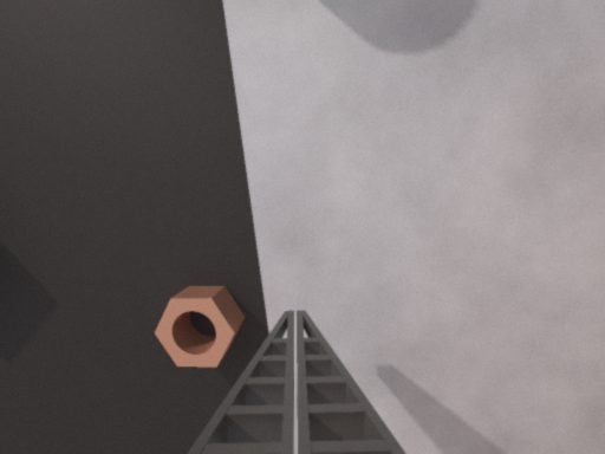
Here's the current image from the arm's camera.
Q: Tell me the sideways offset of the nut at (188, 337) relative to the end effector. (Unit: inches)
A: 2.0 in left or so.
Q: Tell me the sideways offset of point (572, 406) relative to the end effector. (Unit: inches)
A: 5.1 in right or so.
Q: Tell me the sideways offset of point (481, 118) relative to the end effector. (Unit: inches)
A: 3.2 in right or so.
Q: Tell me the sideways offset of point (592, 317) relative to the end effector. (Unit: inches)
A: 5.2 in right or so.
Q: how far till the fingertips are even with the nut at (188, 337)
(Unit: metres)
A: Estimated 0.026 m.
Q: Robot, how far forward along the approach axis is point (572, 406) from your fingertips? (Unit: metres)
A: 0.012 m forward.
